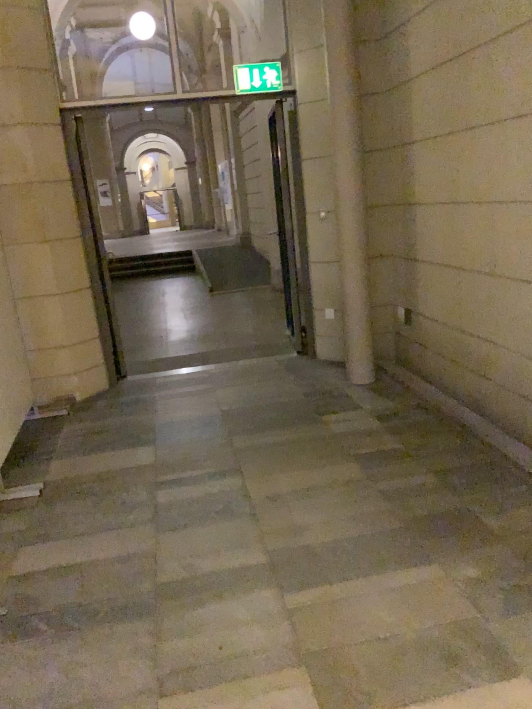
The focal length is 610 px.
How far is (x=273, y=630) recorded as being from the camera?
203 cm

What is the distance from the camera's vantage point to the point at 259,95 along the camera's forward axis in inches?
187

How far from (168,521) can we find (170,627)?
73 centimetres

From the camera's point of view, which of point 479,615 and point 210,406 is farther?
point 210,406

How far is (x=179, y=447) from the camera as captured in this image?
363 centimetres

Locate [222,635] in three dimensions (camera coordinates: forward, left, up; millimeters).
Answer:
(2025, 144, -928)

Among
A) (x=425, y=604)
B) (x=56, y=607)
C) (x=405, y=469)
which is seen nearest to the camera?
(x=425, y=604)

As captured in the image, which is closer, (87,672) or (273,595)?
(87,672)

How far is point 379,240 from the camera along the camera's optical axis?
15.4ft

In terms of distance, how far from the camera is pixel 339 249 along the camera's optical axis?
14.9 ft

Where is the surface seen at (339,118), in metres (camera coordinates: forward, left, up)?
(4.35, -0.53, 1.69)

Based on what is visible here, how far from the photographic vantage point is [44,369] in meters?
4.55

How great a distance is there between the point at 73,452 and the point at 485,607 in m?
2.52

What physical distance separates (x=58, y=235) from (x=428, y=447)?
3.02 meters

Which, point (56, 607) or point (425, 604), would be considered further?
point (56, 607)

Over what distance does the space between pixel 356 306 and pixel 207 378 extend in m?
1.34

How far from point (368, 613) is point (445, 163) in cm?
275

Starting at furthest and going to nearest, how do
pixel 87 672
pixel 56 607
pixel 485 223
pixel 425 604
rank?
pixel 485 223, pixel 56 607, pixel 425 604, pixel 87 672

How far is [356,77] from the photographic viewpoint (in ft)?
15.4

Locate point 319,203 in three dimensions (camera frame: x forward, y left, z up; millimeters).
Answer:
(4806, -423, 1190)

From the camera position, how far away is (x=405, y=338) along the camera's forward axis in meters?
4.74

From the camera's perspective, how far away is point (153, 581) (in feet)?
7.71

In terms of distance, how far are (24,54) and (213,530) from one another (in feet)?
11.5
